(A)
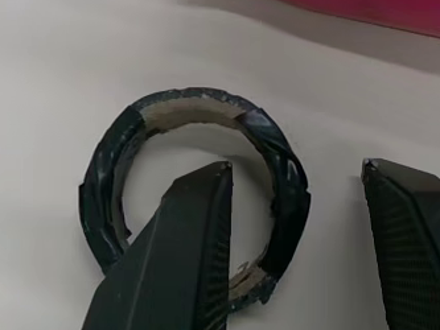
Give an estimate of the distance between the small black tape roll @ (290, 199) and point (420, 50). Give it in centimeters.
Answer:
Roughly 4.7 cm.
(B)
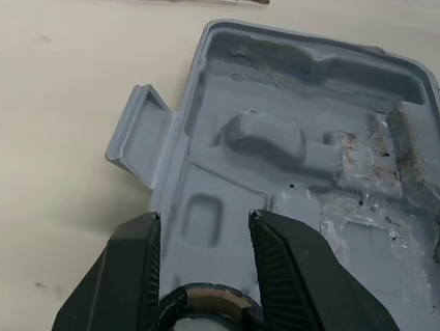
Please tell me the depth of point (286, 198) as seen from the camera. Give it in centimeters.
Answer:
Roughly 16.3 cm.
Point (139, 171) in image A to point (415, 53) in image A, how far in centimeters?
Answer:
I get 6.6 cm.
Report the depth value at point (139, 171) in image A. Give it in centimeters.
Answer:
Point (139, 171) in image A sits about 11.1 cm away.
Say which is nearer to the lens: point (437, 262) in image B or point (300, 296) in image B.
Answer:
Point (300, 296) in image B sits closer.
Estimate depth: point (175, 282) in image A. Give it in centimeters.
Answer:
About 6.5 cm.
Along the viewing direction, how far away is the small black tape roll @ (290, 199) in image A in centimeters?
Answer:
I'd say 9.7 cm.
